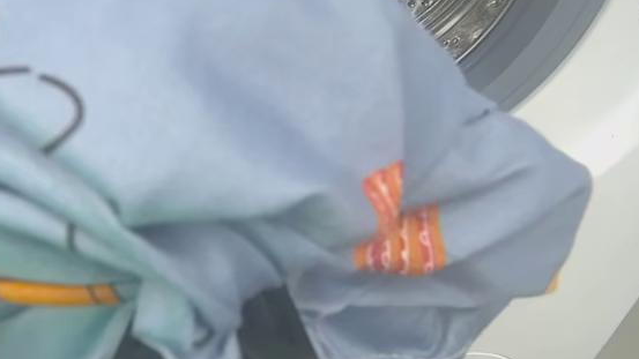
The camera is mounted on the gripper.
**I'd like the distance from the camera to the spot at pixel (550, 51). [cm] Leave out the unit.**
38.3

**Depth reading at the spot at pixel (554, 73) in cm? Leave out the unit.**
39.6

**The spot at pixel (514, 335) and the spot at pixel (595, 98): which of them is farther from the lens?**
spot at pixel (514, 335)

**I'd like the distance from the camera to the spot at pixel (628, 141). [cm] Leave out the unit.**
41.2

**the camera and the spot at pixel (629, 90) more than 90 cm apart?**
no

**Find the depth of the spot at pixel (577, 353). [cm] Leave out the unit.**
54.7

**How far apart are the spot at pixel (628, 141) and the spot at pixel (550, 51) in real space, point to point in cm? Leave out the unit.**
8.6

